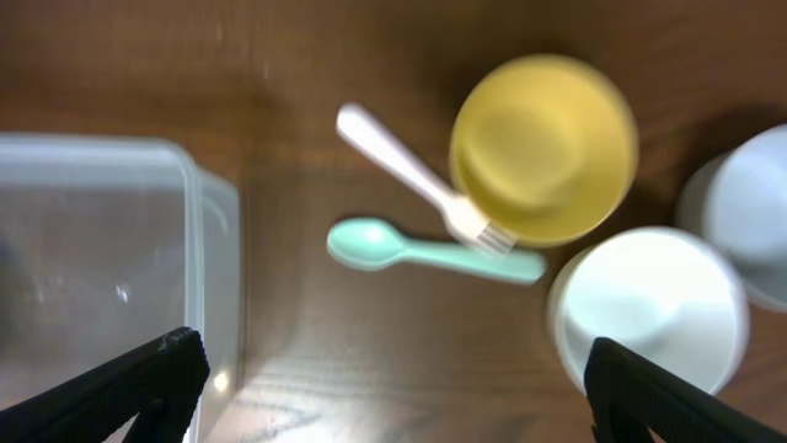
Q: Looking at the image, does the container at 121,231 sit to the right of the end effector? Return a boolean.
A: false
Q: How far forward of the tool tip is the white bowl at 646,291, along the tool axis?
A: Something like 17.8 centimeters.
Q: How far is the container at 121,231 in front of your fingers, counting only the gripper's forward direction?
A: 19.1 centimeters from the fingertips.
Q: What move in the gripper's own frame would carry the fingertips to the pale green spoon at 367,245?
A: The hand-frame displacement from the fingertips to the pale green spoon at 367,245 is 1.8 centimeters to the left, 6.6 centimeters down and 18.4 centimeters forward.
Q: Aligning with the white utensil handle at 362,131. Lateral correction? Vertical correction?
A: It needs 2.2 centimeters to the left and 0.8 centimeters up.
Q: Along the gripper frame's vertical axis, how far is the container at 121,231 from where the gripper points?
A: The up/down offset of the container at 121,231 from the tool axis, in the end effector's frame, is 5.9 centimeters down.
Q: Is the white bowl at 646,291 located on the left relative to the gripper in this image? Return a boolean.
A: false
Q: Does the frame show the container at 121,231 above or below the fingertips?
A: The container at 121,231 appears above the fingertips in the frame.
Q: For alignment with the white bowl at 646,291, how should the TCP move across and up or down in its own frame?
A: The alignment correction needed for the white bowl at 646,291 in the gripper's own frame is 19.1 centimeters to the right and 10.1 centimeters down.
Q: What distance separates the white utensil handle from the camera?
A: Depth: 29.7 centimeters.
